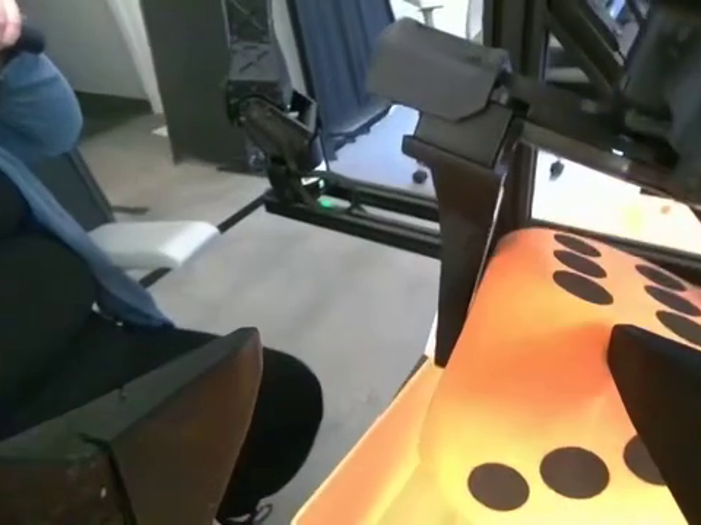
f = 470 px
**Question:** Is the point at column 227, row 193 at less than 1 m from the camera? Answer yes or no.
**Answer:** no

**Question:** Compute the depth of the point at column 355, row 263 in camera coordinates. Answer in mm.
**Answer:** From the lens, the point at column 355, row 263 is about 1781 mm away.

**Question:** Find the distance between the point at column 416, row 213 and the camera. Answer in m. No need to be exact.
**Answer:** Measured from the camera, the point at column 416, row 213 is 0.46 m away.

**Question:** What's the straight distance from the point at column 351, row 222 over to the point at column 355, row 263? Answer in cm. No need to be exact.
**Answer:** The direct distance between the point at column 351, row 222 and the point at column 355, row 263 works out to 131 cm.

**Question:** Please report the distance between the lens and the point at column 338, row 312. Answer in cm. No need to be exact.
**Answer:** The point at column 338, row 312 sits 159 cm from the camera.

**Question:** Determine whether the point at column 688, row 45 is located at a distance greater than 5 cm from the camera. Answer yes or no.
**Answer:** yes

